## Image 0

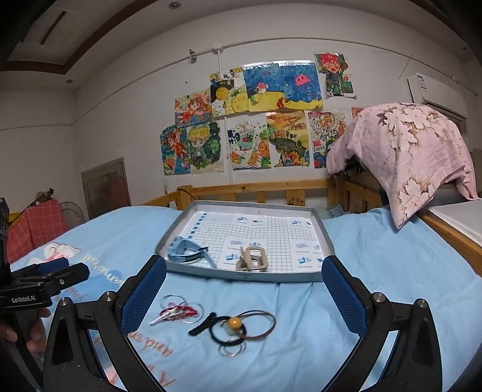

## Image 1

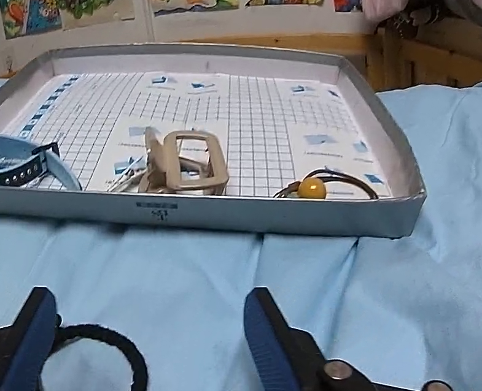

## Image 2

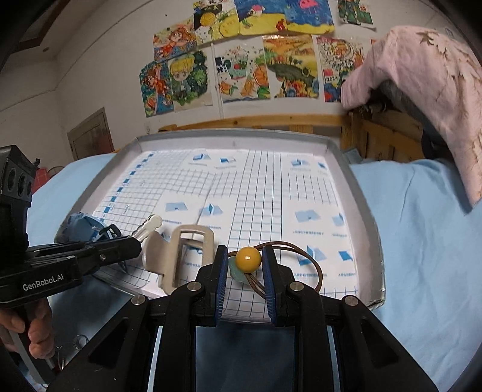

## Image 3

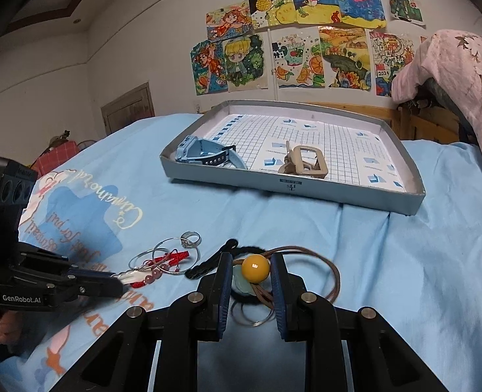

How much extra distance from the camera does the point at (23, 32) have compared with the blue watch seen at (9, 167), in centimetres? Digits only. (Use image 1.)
83.4
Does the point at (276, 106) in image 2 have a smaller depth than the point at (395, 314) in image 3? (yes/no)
no
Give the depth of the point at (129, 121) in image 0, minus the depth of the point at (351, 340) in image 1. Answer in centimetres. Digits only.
118.7
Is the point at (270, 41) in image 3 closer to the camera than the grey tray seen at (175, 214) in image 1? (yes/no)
no
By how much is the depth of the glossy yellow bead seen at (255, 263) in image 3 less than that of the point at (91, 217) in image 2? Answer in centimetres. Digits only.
4.0
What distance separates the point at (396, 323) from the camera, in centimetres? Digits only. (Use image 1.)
14.1
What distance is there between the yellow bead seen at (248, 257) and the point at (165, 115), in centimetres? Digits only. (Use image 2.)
118.4
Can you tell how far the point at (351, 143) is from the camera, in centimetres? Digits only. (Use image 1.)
31.3
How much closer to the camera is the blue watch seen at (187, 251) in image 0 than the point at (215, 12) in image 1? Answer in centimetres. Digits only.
65.8
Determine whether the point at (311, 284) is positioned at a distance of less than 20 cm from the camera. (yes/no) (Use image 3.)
yes
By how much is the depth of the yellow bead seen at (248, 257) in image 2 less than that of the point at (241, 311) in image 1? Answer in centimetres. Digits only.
5.5
